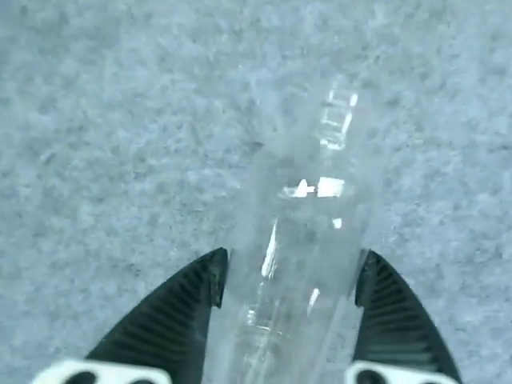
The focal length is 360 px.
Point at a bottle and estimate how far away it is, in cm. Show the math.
Position in the image: (305, 212)
Edge pixels: (238, 220), (361, 247)
Size in the image = sqrt((361 - 238)^2 + (247 - 220)^2) = 126 px
True size ≈ 5.0 cm
Distance from the camera = focal length * true size / size in the image = 360 * 5.0 / 126 = 14.3 cm
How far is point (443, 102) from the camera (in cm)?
12.7
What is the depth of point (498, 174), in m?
0.135
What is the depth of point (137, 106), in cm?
13.0
